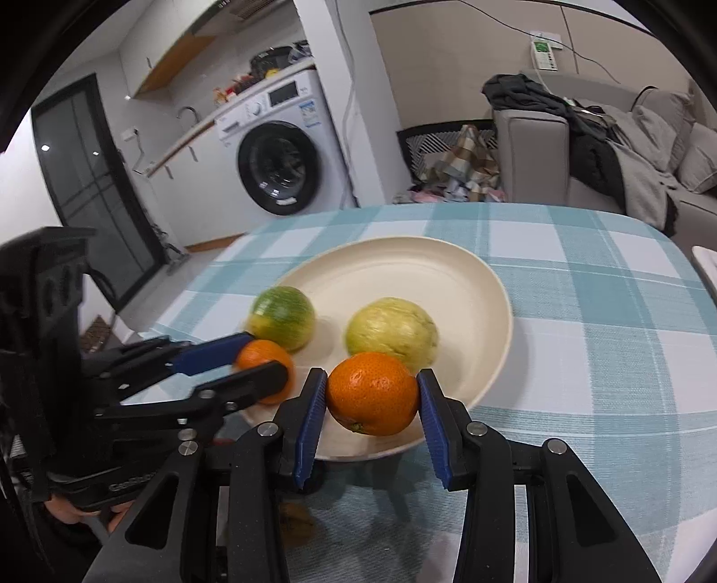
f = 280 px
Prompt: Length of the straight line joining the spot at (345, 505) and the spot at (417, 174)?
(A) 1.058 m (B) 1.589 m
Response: B

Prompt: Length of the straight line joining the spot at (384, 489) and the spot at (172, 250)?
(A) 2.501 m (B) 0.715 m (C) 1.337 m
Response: A

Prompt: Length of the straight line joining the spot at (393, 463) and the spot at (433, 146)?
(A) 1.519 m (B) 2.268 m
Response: A

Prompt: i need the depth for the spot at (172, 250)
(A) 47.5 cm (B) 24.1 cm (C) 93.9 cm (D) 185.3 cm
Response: D

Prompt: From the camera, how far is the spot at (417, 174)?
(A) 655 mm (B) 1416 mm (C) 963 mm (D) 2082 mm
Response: B

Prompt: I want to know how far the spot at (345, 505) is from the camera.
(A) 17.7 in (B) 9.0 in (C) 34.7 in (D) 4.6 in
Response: D

